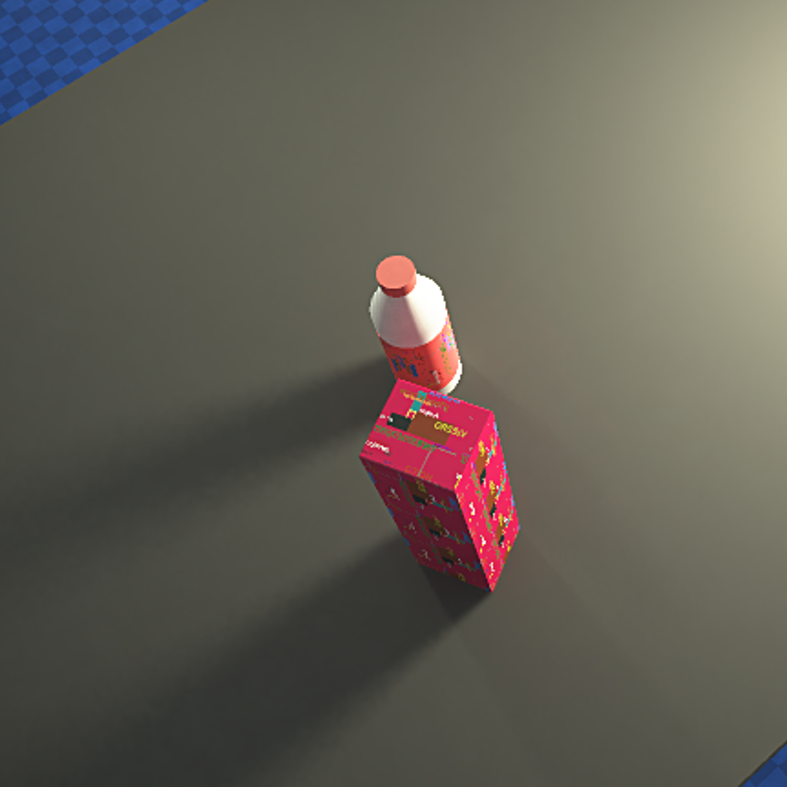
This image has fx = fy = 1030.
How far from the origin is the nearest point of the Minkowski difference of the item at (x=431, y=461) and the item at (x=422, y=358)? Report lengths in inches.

3.8 in.

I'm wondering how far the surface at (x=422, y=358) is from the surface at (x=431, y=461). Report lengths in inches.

8.7 in.

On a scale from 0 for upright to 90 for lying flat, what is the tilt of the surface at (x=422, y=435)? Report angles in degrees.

90°.

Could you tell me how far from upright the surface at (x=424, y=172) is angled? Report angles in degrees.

90°.

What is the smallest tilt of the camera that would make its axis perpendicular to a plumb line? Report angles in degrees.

62°.

